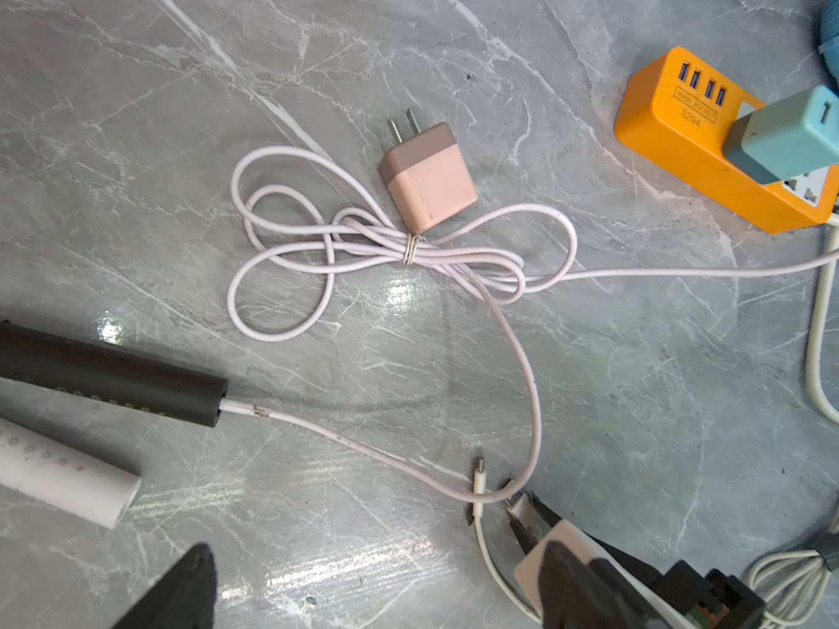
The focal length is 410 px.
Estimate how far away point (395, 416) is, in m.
0.251
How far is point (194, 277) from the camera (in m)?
0.226
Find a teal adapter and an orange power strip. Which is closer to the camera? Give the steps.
Teal adapter: at (788, 140), depth ~ 23.4 cm
Orange power strip: at (682, 106), depth ~ 25.9 cm
Comparison: 23.4 < 25.9
Closer to the camera: teal adapter
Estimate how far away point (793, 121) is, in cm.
22.8
